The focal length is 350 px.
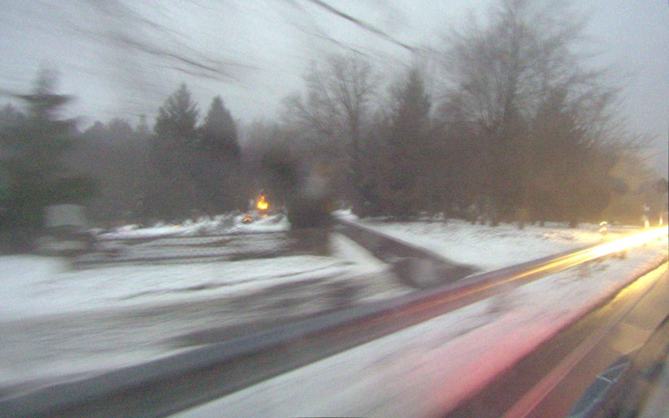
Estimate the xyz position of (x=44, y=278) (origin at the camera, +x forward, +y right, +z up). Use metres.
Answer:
(10.18, -8.39, -2.09)

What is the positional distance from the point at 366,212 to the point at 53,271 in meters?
30.0

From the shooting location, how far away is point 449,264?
11.9 m

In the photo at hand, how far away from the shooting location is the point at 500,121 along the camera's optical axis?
22104 millimetres

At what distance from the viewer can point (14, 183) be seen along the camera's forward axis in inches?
592

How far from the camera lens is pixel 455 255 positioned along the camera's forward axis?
13370 millimetres

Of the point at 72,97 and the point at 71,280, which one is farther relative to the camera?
the point at 71,280

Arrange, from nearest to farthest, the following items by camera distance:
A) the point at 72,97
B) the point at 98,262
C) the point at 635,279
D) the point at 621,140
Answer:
the point at 72,97 → the point at 635,279 → the point at 98,262 → the point at 621,140

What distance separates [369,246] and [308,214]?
3.88 m

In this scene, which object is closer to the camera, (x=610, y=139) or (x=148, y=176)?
(x=610, y=139)

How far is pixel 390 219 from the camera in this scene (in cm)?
3485

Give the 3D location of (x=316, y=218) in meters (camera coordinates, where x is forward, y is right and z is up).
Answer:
(12.55, -0.50, -0.49)

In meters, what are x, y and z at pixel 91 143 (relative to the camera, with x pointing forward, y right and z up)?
(4.81, -3.31, 0.82)

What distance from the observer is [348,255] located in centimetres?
1316

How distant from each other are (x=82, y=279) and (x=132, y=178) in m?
39.4

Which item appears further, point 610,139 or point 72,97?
point 610,139

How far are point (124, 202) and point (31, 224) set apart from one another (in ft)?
125

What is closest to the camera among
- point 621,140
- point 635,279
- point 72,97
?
point 72,97

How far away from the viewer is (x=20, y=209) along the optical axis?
14.2 m

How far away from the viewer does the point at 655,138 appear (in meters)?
22.9

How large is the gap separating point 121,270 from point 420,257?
10005 millimetres

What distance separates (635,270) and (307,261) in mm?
8625

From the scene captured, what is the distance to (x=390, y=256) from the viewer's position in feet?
43.2
